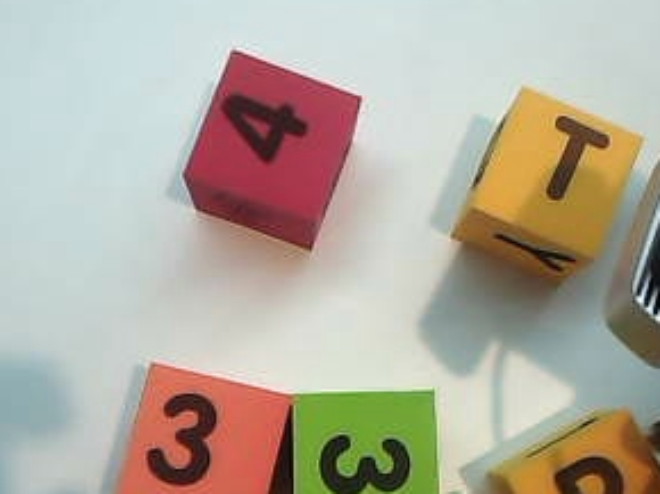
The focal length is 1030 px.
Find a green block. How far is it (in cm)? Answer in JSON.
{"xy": [365, 449], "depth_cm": 35.9}
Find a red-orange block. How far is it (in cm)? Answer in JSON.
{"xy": [203, 451], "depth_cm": 35.4}
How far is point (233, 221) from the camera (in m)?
0.417
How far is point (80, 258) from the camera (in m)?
0.410
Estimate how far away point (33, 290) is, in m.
0.406
